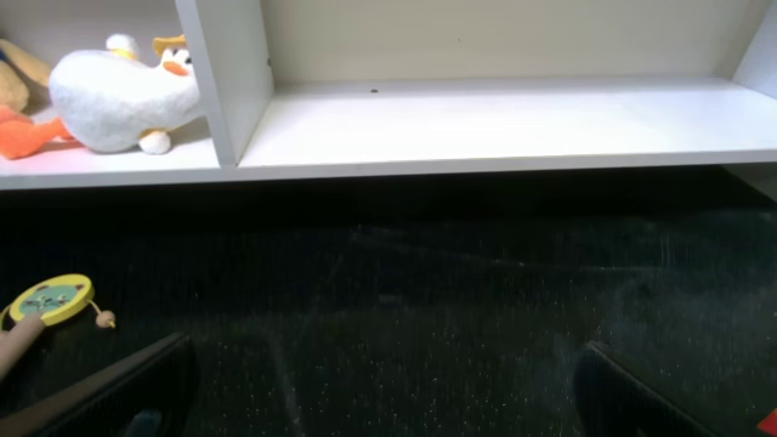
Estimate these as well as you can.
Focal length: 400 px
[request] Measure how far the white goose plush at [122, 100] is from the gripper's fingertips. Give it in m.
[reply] 0.291 m.
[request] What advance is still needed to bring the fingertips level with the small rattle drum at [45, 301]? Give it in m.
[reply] 0.150 m.
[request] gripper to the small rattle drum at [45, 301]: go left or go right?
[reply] Left.
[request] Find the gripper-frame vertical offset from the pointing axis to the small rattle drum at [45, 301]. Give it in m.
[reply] Down by 0.115 m.
